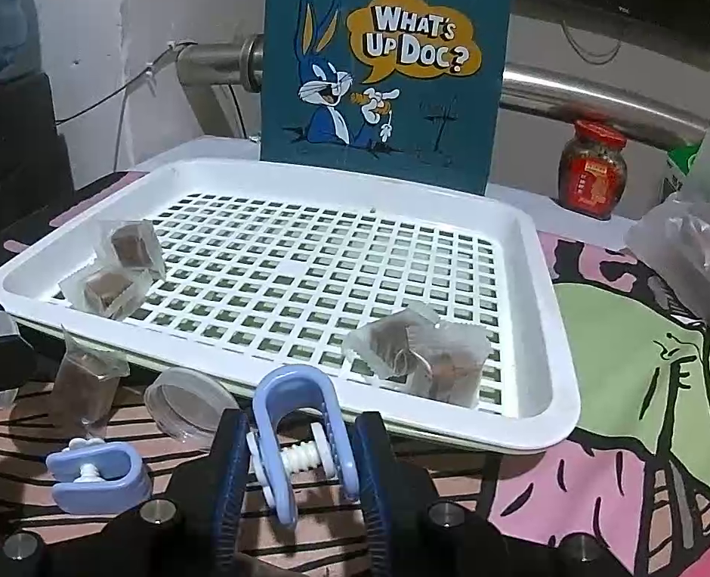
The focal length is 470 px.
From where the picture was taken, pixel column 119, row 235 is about 254 millimetres away.
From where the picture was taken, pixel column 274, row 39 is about 450 millimetres away.
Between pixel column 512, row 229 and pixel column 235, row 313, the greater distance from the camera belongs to pixel column 512, row 229.
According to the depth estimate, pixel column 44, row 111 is 456 millimetres from the camera.
